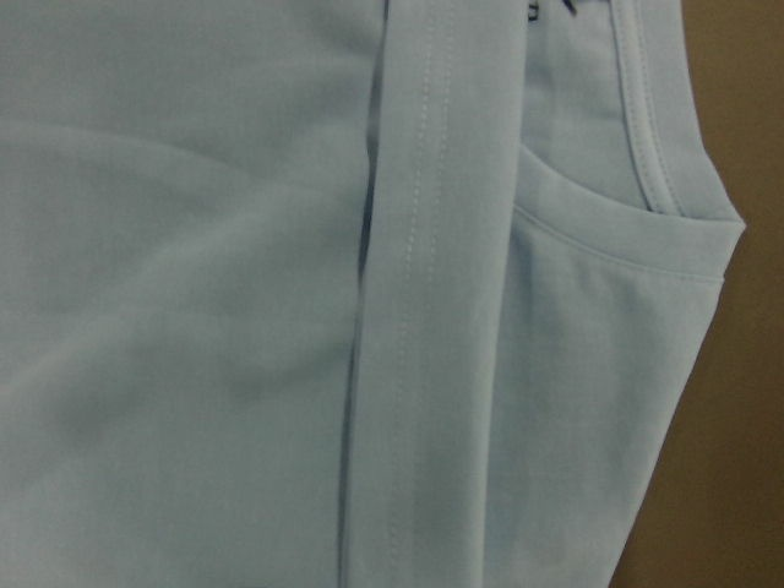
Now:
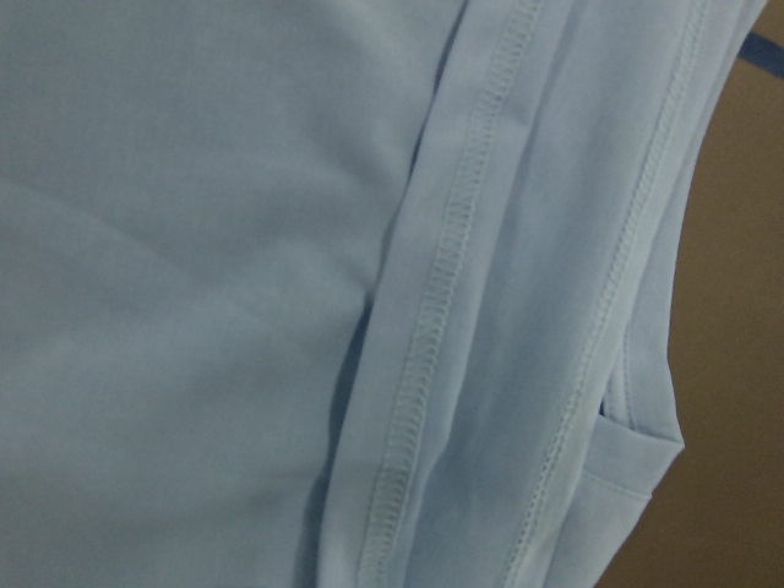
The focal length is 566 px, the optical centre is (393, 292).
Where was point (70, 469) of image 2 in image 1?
[193, 347]
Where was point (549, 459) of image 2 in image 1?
[607, 263]
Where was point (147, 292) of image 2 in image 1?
[218, 192]
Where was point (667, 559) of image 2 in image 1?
[760, 339]
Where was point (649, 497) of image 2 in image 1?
[722, 280]
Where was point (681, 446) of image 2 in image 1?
[742, 225]
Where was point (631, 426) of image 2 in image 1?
[683, 217]
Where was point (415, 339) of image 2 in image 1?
[451, 180]
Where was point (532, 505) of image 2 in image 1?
[602, 308]
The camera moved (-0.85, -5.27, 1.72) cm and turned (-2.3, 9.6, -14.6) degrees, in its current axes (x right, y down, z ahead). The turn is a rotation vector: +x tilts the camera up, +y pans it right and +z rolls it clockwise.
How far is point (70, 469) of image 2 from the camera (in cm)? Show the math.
Same point in image 1: (193, 347)
Lens distortion: small
Without the rotation = (193, 347) rotated by (2.3, -9.6, 14.6) degrees = (75, 259)
Disparity in y = 259 − 469 = -210 px
Pixels from centre = 259 − 292 = -33 px
Depth = (focal length × move down − pixels from centre × move ahead) / disparity = (566 × (-5.27) − (-33) × 1.72) / (-210) = (-2982.82 − (-56.76)) / (-210) = -2926.06 / (-210) = 13.9 cm
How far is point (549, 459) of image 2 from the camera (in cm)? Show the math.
Same point in image 1: (607, 263)
Lens distortion: small
Without the rotation = (607, 263) rotated by (2.3, -9.6, 14.6) degrees = (508, 283)
Disparity in y = 283 − 459 = -176 px
Pixels from centre = 283 − 292 = -9 px
Depth = (focal length × move down − pixels from centre × move ahead) / disparity = (566 × (-5.27) − (-9) × 1.72) / (-176) = (-2982.82 − (-15.48)) / (-176) = -2967.34 / (-176) = 16.9 cm
